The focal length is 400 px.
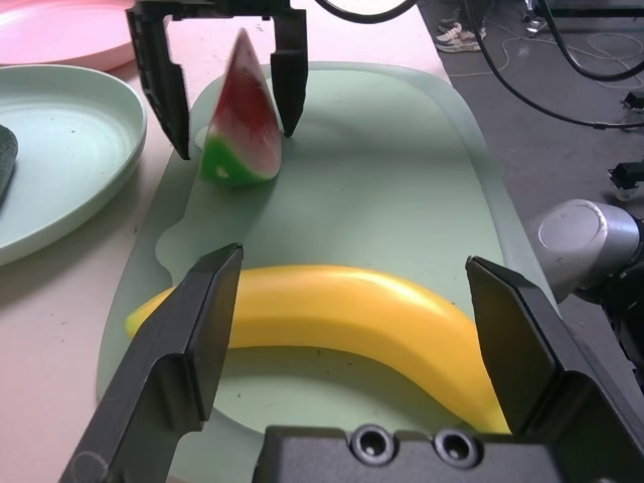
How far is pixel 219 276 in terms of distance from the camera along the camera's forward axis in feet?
0.336

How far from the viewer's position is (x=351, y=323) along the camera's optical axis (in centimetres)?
14.8

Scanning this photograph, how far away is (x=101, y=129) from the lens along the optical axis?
0.286 meters

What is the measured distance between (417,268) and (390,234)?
0.086 ft

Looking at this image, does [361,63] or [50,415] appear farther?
[361,63]

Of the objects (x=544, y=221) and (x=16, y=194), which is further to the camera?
(x=544, y=221)

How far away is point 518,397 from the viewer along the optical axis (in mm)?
90

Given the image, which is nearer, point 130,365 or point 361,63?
point 130,365

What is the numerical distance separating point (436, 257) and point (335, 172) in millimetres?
88

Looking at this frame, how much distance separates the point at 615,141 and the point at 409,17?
4.562 ft

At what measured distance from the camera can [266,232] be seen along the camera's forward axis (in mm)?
226

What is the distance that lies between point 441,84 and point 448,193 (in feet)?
0.471

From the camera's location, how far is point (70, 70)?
11.52 inches

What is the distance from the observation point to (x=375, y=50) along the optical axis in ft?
1.270

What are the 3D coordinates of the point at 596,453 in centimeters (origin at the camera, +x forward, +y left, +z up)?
(7.2, -5.0, -3.8)

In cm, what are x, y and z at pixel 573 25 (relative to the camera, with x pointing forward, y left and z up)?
(206.8, -132.3, 114.3)

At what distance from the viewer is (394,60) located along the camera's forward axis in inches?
14.72

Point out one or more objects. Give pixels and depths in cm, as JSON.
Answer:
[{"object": "red toy watermelon wedge", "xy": [243, 115], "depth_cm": 22.1}, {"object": "pale green cutting mat", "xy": [403, 201], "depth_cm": 24.5}]
